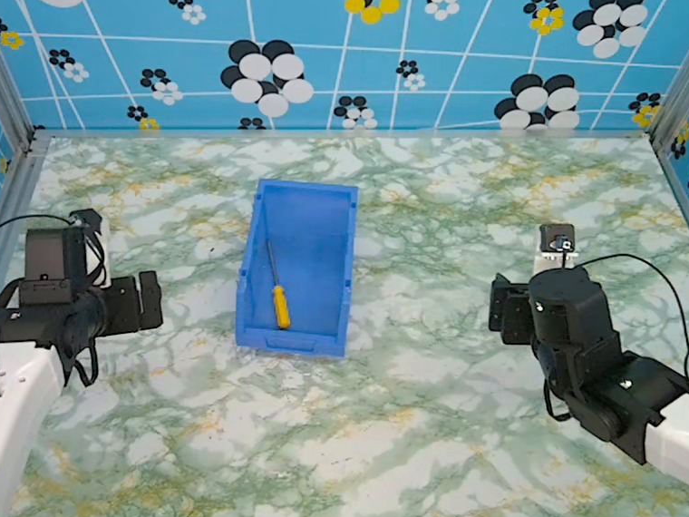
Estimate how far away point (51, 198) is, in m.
1.139
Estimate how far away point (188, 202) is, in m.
1.132
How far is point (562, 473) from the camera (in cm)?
84.7
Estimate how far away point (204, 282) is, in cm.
103.0
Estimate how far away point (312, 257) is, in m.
1.051
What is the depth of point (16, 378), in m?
0.534
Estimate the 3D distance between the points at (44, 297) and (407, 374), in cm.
51.2
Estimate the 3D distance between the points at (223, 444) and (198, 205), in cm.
40.4
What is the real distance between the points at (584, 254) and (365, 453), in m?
0.476
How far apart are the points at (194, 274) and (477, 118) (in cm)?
60.0
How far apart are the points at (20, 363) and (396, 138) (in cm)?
82.6
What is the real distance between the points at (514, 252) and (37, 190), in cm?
80.5
